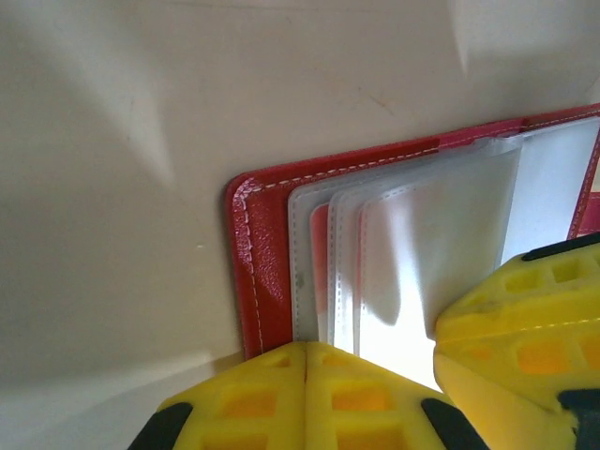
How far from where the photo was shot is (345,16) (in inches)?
2.82

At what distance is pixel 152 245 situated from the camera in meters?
0.066

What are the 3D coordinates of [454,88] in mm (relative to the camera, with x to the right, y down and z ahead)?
(40, -36, 96)

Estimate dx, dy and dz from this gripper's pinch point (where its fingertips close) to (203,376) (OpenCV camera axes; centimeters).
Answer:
(-2.3, -0.1, -1.1)

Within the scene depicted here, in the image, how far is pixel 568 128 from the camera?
0.134 metres

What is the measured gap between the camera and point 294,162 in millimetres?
75

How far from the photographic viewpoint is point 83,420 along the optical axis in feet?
0.231

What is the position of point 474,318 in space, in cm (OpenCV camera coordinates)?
(5.0, 2.7, 10.6)

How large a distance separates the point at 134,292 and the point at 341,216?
0.043 meters

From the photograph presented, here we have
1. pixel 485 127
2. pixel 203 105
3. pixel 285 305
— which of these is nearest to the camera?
pixel 203 105

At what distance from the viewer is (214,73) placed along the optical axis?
62 mm

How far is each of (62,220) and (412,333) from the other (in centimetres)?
9.4

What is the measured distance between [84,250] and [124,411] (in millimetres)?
37

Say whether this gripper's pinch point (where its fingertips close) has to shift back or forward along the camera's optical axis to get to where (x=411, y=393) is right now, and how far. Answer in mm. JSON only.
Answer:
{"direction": "back", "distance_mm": 28}

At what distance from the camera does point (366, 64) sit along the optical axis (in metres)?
0.078

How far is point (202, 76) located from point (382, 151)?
0.045m

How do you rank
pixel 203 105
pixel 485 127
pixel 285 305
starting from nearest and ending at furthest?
pixel 203 105 < pixel 285 305 < pixel 485 127

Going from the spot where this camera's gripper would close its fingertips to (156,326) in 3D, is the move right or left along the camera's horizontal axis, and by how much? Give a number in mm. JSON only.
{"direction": "left", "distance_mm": 30}

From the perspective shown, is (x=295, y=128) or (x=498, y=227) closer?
(x=295, y=128)

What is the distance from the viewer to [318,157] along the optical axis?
0.261 ft

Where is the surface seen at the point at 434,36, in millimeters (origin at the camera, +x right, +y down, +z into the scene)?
(32, -44, 86)

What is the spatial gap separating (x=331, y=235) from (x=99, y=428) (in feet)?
0.200

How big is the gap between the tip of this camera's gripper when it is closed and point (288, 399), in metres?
0.029

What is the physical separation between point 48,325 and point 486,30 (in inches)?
4.65

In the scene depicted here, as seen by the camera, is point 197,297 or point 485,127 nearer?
point 197,297

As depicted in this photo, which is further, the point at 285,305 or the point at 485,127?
the point at 485,127

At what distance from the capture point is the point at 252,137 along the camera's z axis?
70mm
